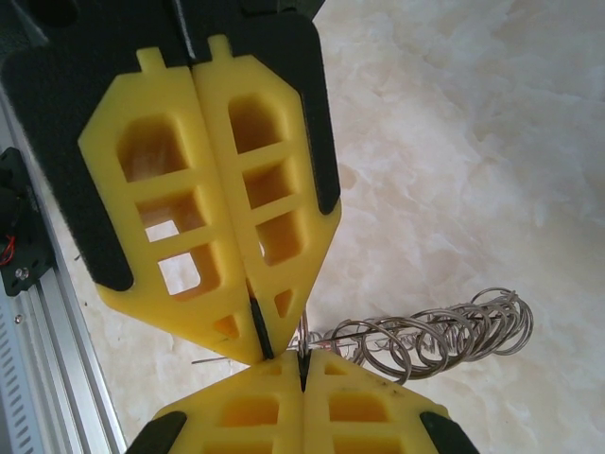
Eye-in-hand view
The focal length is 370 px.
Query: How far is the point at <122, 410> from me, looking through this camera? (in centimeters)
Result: 32.1
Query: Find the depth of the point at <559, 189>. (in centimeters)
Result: 23.4
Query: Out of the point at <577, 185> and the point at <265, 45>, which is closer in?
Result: point at <265, 45>
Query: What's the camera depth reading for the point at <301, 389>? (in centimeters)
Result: 7.1
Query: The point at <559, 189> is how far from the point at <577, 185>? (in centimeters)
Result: 1.0
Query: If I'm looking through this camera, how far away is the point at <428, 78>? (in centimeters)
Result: 28.6
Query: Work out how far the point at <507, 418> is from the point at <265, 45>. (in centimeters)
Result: 24.2
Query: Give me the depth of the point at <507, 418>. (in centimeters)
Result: 21.6
